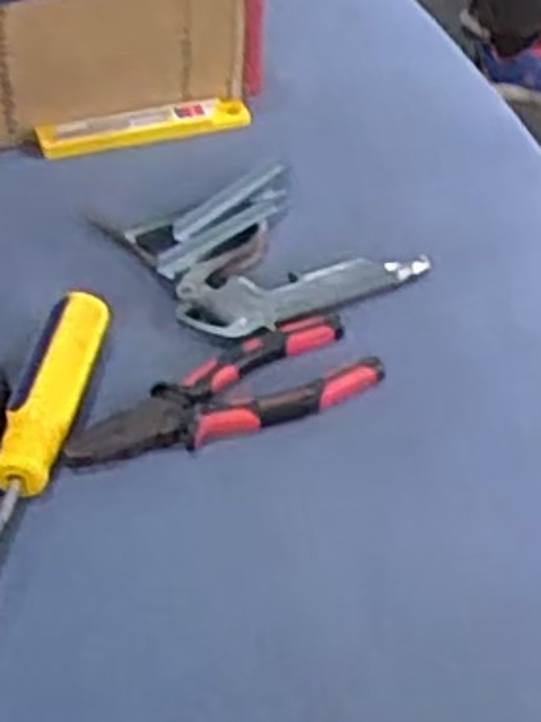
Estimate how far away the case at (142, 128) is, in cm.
74.2
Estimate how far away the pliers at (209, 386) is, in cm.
56.0
